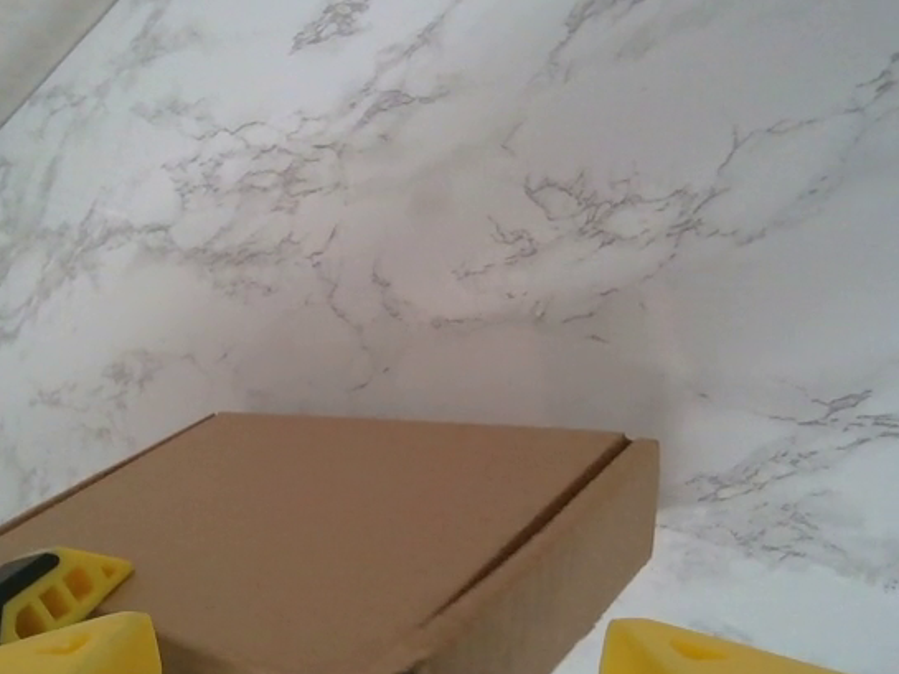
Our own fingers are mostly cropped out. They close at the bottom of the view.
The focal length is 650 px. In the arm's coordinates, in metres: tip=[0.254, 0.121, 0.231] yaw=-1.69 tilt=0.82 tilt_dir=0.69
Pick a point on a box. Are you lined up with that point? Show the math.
Box: at (411, 569)
Going straight down, the gripper lands at: (713, 529)
Gap right in the picture ~ -0.058 m
Gap up in the picture ~ -0.006 m
Picture right, in the arm's axes = (cos(yaw), sin(yaw)) = (cos(-1.69), sin(-1.69)) = (-0.119, -0.993)
Picture up, in the arm's axes = (-sin(yaw), cos(yaw)) = (0.993, -0.119)
Move = gap right * picture right + gap up * picture up = -0.058 * (-0.119, -0.993) + (-0.006) * (0.993, -0.119) = (0.001, 0.058) m
Target = tip + move = (0.254, 0.121) + (0.001, 0.058) = (0.255, 0.179) m
Distance to move = sqrt(0.001**2 + 0.058**2) = 0.058 m
Lined up (within 0.02 m)? 0.058 >= 0.02, so no
